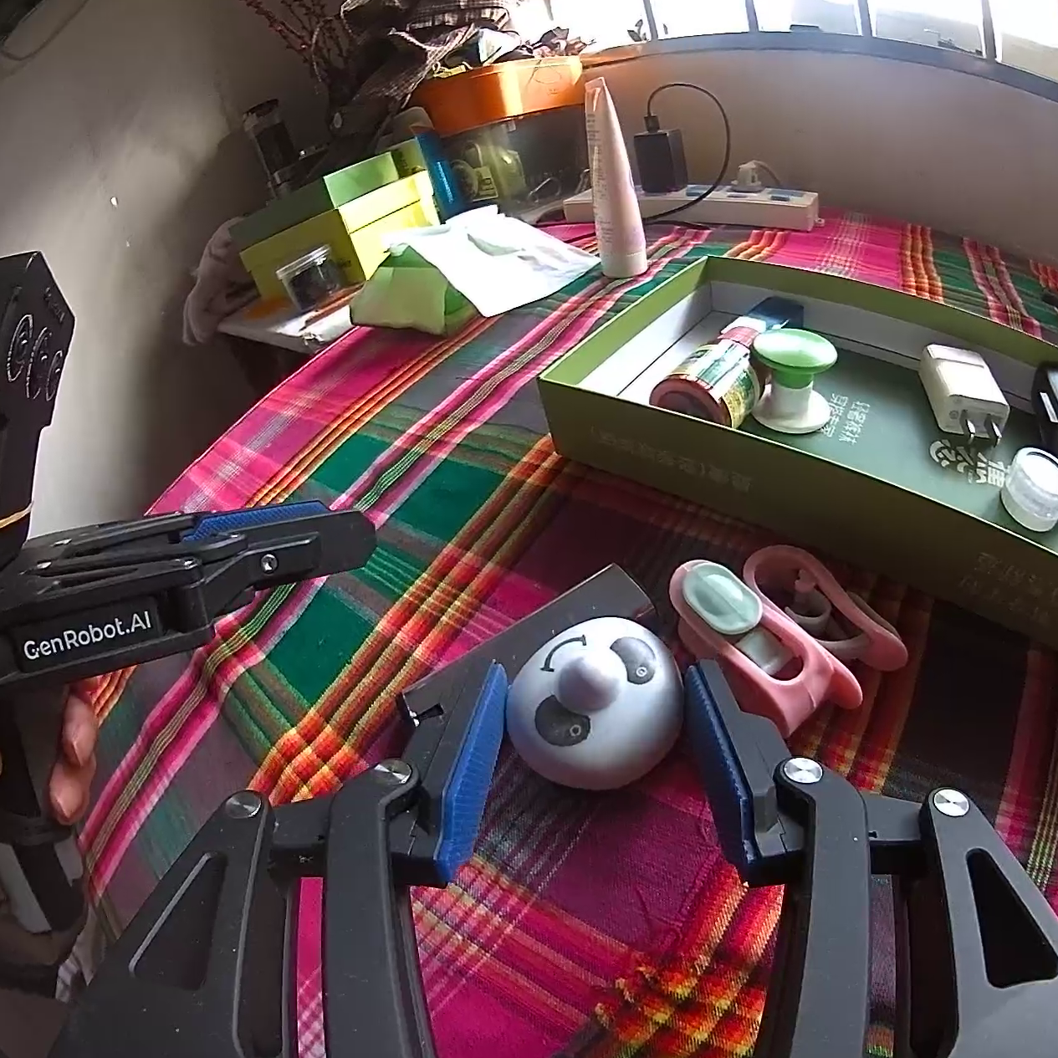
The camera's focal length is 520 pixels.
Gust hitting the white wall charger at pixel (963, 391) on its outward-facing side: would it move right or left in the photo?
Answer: left
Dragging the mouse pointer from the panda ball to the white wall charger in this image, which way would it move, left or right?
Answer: right
